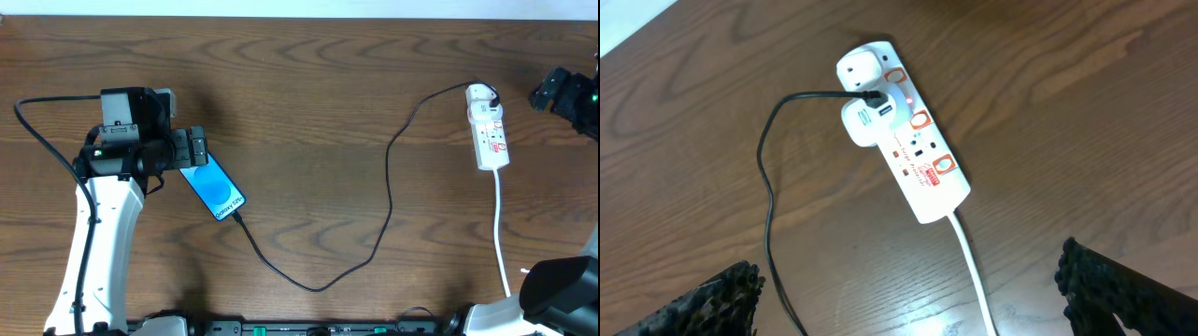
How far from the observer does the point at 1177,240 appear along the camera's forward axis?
295 mm

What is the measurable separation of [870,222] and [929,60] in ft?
0.656

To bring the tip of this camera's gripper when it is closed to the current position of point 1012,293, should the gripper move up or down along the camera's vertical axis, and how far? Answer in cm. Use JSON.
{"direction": "down", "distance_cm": 10.2}

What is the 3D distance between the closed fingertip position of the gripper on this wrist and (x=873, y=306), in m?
0.297

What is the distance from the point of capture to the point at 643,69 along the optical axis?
0.425 meters

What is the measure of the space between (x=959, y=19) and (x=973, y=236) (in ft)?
0.790

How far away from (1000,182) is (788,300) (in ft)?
0.977

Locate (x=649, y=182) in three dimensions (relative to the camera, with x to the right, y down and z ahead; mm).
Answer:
(-349, 23, 426)

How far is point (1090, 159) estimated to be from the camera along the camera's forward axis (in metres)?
0.311

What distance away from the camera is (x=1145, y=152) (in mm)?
301

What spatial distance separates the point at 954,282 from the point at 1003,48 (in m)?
0.264

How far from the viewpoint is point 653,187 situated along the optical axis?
16.70 inches

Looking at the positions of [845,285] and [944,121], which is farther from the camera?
[845,285]

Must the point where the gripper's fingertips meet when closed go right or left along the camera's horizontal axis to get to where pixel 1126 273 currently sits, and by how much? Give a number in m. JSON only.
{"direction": "right", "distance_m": 0.055}

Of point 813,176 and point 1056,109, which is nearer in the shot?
point 1056,109

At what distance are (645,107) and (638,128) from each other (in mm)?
34

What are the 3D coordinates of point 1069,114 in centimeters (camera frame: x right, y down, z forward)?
(18.2, -5.5, 31.5)

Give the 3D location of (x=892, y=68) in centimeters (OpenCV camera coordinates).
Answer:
(-0.5, -10.7, 32.8)

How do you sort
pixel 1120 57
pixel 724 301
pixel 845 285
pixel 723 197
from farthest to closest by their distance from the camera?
1. pixel 723 197
2. pixel 845 285
3. pixel 1120 57
4. pixel 724 301

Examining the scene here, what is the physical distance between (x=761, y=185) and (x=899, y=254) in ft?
0.643

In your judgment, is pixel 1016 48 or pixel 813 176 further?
pixel 813 176

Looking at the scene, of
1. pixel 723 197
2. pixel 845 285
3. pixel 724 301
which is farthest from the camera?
pixel 723 197

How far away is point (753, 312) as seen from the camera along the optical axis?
3.63 inches

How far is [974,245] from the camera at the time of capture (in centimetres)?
33.6

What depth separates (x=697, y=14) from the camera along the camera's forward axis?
406mm

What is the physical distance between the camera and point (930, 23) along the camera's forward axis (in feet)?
1.127

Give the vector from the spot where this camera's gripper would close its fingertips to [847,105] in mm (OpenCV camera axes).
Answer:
(-48, -96, 209)
